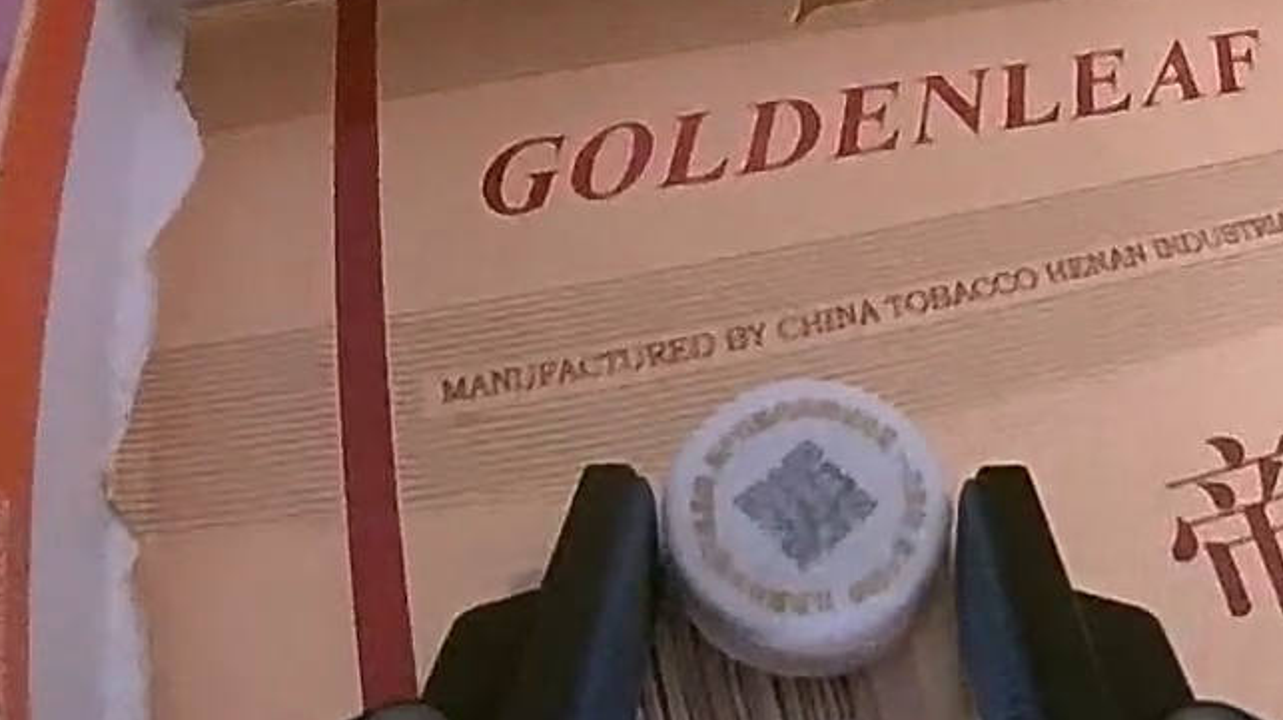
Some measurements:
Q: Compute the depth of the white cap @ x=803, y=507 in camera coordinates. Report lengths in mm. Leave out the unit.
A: 114
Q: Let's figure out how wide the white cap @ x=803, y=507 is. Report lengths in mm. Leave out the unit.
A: 27
